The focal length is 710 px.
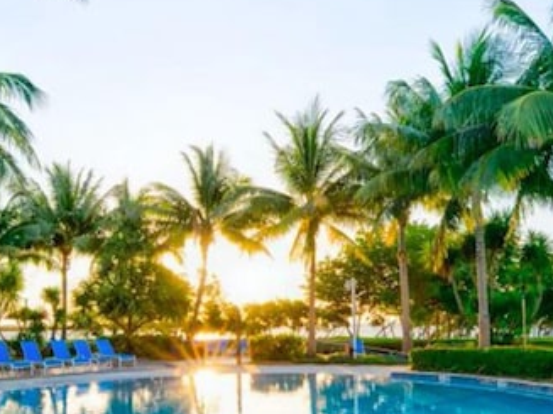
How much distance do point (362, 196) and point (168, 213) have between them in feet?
23.7

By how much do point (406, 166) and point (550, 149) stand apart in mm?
3832

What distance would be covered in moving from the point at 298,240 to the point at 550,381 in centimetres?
971

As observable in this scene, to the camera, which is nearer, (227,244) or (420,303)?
(227,244)

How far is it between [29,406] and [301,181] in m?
11.0

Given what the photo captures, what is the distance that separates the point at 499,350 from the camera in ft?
49.6

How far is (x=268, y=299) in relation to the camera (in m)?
32.0

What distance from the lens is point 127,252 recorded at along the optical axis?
894 inches

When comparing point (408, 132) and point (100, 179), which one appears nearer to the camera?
point (408, 132)

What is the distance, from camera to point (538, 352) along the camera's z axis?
46.2 ft

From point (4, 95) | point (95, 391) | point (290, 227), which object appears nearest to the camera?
point (4, 95)

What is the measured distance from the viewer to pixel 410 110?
1830 cm

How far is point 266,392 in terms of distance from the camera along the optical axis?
1488cm

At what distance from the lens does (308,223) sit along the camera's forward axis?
21.5m

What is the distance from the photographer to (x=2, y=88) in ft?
40.9

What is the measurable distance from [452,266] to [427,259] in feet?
9.20

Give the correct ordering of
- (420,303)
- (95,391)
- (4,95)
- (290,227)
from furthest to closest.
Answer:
1. (420,303)
2. (290,227)
3. (95,391)
4. (4,95)

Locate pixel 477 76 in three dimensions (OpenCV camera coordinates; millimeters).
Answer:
(4721, -3042, 16708)

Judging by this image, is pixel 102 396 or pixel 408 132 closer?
pixel 102 396

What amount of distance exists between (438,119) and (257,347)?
1084 cm

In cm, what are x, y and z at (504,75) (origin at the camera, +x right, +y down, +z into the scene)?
(509, -293, 1587)

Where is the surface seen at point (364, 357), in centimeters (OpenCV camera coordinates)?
(257, 440, 2049)

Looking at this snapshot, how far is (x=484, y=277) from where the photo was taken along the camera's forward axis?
16695 millimetres
